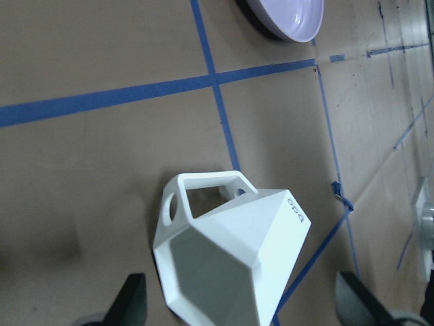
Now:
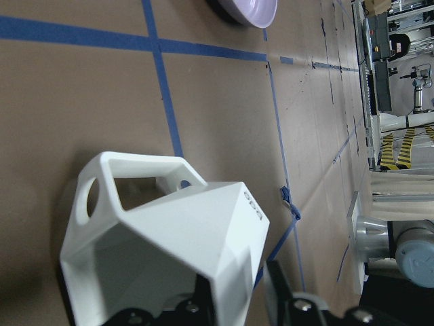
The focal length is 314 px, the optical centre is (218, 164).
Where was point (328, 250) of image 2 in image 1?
[387, 239]
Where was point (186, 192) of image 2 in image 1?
[240, 201]
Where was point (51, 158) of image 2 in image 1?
[147, 181]
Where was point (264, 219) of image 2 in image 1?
[306, 220]
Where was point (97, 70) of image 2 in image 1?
[173, 112]
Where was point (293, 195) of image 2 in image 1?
[345, 188]
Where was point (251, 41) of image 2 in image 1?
[298, 50]
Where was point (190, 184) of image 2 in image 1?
[244, 192]
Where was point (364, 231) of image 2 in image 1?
[431, 218]
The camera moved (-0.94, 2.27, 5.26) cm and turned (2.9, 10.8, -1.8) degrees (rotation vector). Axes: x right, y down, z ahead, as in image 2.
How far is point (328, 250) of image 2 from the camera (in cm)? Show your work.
Same point in image 1: (387, 239)
Lens distortion: small
Without the rotation = (387, 239) rotated by (-2.9, -10.8, 1.8) degrees = (316, 254)
Shift in x = 316 - 328 = -12 px
Pixels from centre = 316 - 218 = 98 px
Depth = (focal length · move right - pixels from centre · move ahead) / shift = (314 · (-0.94) - 98 · 5.26) / (-12) = (-295.16 - 515.48) / (-12) = -810.64 / (-12) = 67.6 cm
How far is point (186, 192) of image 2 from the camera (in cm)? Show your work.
Same point in image 1: (240, 201)
Lens distortion: small
Without the rotation = (240, 201) rotated by (-2.9, -10.8, 1.8) degrees = (179, 217)
Shift in y = 217 - 192 = 25 px
Pixels from centre = 217 - 164 = 53 px
Depth = (focal length · move down - pixels from centre · move ahead) / shift = (314 · 2.27 - 53 · 5.26) / 25 = (712.78 - 278.78) / 25 = 434 / 25 = 17.4 cm
